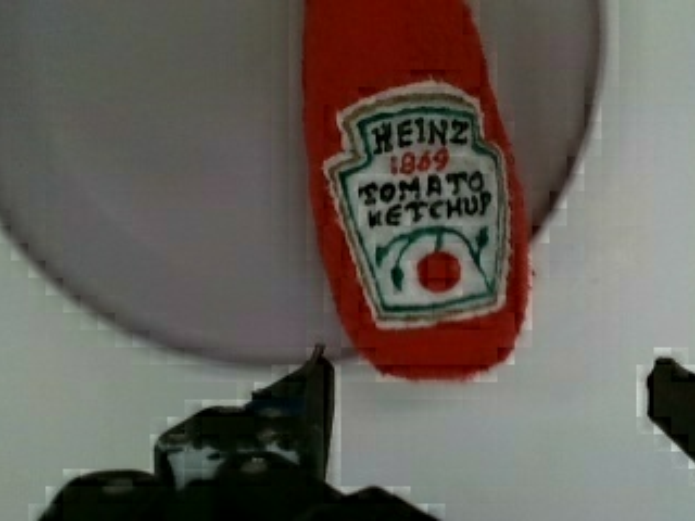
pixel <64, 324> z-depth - 254 mm
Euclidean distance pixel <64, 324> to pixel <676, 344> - 232 mm
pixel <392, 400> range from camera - 248 mm
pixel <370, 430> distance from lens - 246 mm
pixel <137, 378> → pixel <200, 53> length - 125 mm
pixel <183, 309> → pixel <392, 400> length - 85 mm
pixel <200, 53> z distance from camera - 257 mm
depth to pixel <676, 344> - 255 mm
